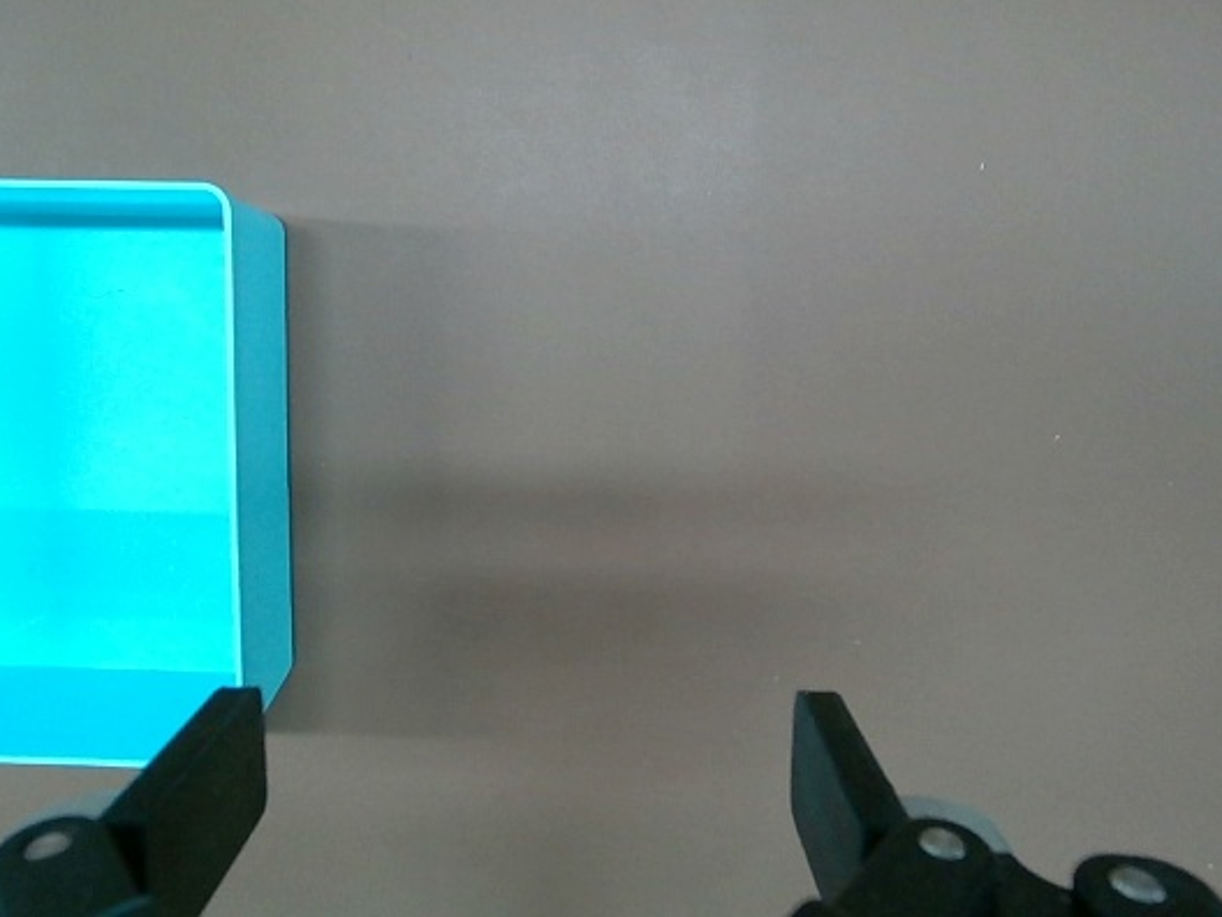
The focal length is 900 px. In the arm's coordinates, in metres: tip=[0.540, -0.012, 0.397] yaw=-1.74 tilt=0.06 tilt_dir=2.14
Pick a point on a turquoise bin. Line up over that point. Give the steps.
Turquoise bin: at (255, 457)
Spot straight below the gripper: (601, 388)
Offset right in the picture: about -0.195 m
Offset up in the picture: about -0.026 m
Picture right, in the arm's axes = (cos(yaw), sin(yaw)) = (cos(-1.74), sin(-1.74)) = (-0.168, -0.986)
Picture up, in the arm's axes = (-sin(yaw), cos(yaw)) = (0.986, -0.168)
Move = offset right * picture right + offset up * picture up = -0.195 * (-0.168, -0.986) + (-0.026) * (0.986, -0.168) = (0.007, 0.197) m
Target = tip + move = (0.540, -0.012) + (0.007, 0.197) = (0.547, 0.185) m
Length of the move = sqrt(0.007^2 + 0.197^2) = 0.197 m
Lined up already (within 0.02 m)? 0.197 >= 0.02, so no
